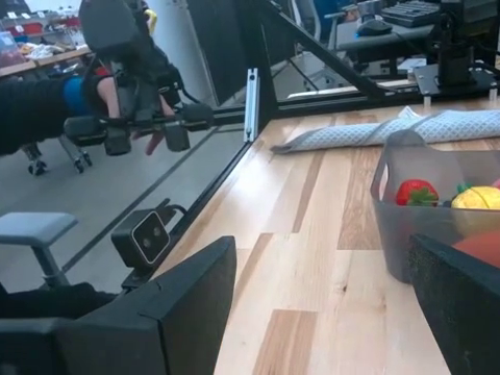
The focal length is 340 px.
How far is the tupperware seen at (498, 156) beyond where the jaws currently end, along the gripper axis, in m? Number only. 0.209
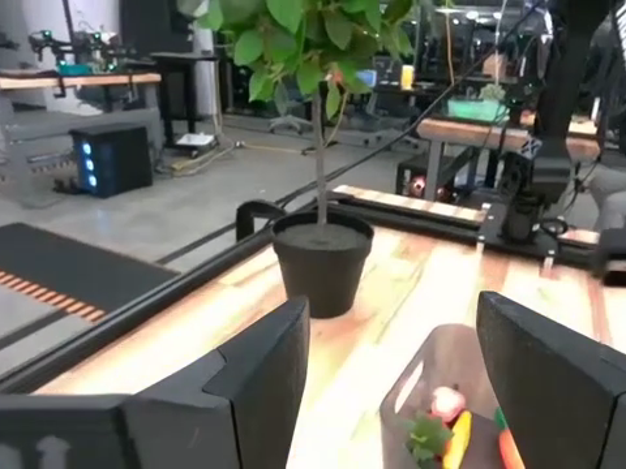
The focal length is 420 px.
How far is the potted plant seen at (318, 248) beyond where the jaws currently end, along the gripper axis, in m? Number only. 0.342
